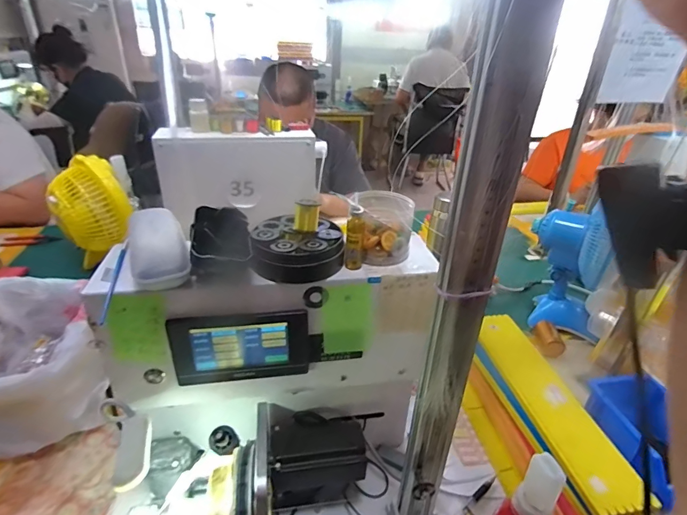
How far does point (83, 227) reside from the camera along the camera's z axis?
1.117m

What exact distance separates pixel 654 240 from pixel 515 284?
0.838m

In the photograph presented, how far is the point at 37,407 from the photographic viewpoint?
2.028ft

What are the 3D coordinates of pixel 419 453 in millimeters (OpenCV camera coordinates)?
(80, 207, 424)

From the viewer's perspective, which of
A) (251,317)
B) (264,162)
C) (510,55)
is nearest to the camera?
(510,55)

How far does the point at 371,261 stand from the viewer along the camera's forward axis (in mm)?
426

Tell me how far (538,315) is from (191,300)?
75.6 centimetres

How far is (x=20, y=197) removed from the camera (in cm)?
168.4

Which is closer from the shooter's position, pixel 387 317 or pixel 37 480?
pixel 387 317

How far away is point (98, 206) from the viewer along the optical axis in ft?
3.596

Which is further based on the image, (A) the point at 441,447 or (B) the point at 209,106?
(B) the point at 209,106

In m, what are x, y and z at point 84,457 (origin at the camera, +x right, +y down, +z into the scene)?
(-0.414, 0.319, 0.642)

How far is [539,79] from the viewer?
24.4 cm

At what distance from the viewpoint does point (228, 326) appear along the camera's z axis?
408 mm

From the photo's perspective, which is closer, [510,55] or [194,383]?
[510,55]

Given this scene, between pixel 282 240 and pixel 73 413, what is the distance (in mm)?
530

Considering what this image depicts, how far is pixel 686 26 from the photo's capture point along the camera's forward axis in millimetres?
224

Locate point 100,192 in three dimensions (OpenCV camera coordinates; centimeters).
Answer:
(-65.5, -17.7, 108.2)

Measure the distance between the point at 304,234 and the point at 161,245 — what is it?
14.3cm

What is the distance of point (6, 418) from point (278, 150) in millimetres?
704

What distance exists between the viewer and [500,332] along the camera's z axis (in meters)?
0.717

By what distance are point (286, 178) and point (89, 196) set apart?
0.549 m

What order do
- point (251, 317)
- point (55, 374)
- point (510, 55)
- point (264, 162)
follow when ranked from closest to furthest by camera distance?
point (510, 55)
point (251, 317)
point (55, 374)
point (264, 162)
